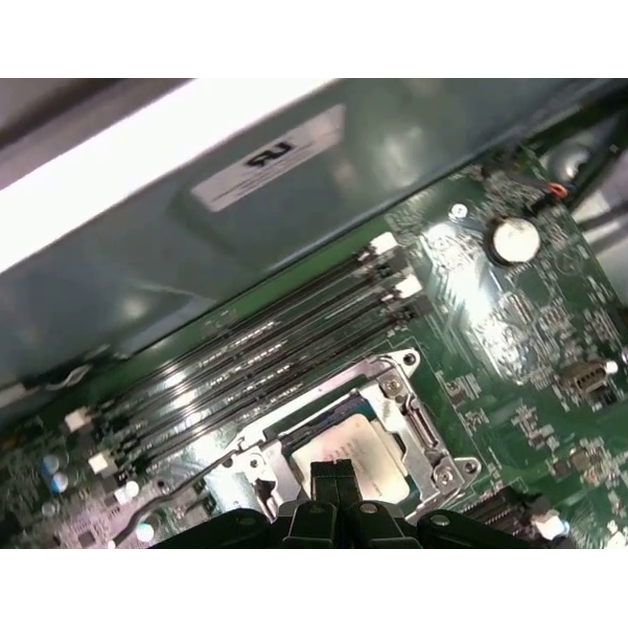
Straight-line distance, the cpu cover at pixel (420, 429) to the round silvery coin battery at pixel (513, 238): 4 inches.
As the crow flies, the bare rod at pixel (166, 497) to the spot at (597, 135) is 11 inches.
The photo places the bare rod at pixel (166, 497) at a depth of 7 inches.
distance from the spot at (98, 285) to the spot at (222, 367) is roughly 4 inches
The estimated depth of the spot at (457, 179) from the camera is 7 inches.
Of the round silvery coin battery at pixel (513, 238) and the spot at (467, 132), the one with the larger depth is the round silvery coin battery at pixel (513, 238).
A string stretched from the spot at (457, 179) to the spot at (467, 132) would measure 2 inches.
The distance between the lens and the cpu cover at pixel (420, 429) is 7 inches.
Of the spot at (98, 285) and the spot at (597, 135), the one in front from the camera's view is the spot at (98, 285).
